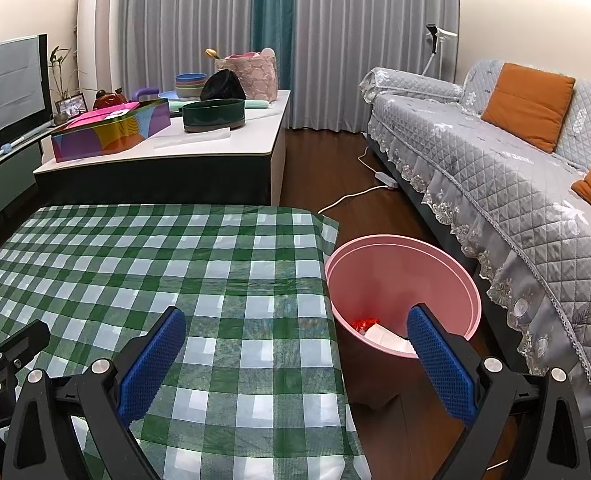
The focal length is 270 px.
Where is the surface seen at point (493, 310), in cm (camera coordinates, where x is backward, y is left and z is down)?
(-52.9, -48.9, 17.8)

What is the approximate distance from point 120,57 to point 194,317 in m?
2.494

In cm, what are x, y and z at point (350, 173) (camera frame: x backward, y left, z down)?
(-143.2, -29.6, -35.8)

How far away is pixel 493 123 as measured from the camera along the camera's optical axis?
102.0cm

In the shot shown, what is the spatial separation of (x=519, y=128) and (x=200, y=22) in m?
2.303

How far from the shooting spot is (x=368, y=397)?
43.4 cm

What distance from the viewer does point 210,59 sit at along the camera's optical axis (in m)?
1.789

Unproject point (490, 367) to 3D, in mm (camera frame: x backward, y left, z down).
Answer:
(-62, -61, 40)

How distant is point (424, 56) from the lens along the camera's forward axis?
1.715 meters

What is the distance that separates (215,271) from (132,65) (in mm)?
2469

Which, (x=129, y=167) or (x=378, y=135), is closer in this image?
(x=129, y=167)

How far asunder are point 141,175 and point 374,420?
0.656m

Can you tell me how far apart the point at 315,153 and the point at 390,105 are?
599 millimetres

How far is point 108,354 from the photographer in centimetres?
22.4

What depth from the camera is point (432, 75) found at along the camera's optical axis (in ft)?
5.701

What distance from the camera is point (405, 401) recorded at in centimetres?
48.0

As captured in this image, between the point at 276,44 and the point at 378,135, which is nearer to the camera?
the point at 378,135

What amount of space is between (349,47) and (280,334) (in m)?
2.241

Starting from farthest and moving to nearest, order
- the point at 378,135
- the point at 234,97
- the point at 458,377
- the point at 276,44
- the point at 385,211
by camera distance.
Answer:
the point at 276,44, the point at 378,135, the point at 385,211, the point at 234,97, the point at 458,377

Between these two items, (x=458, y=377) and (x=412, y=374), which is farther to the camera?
(x=412, y=374)

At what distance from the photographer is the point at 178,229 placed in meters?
0.416

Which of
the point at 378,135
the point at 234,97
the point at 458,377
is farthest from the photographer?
the point at 378,135

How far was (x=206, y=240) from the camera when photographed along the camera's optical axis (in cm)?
39.4
